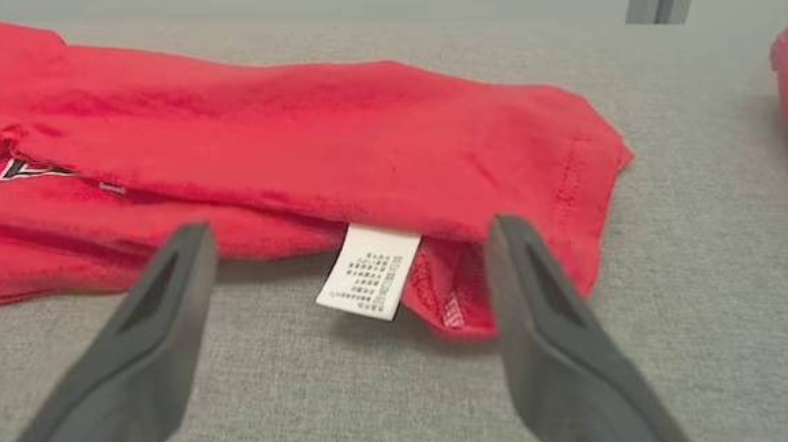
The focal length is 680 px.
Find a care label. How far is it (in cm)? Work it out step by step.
Position in the image: (370, 272)
Opposite edges: (353, 315), (382, 229)
Apparent span = sqrt((382 - 353)^2 + (315 - 229)^2) = 91 px
Actual span: about 3.0 cm
Distance = focal length * actual span / apparent span = 680 * 3.0 / 91 = 22.4 cm
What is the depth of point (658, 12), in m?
0.716
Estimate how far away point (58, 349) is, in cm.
21.9
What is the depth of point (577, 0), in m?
0.720
